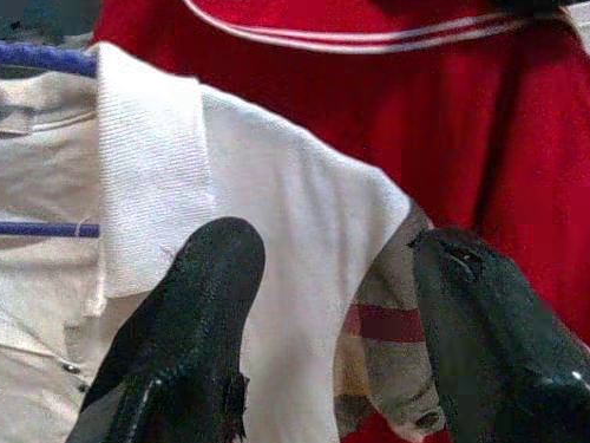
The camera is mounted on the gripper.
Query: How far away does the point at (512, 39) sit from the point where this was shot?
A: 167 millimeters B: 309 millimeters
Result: A
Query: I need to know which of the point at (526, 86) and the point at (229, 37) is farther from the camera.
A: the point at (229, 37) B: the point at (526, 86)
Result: A
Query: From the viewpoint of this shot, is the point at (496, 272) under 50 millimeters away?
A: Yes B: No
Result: B
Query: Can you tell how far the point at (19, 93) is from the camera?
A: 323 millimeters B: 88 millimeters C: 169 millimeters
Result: C
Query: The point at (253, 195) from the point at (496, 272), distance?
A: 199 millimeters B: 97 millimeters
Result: B
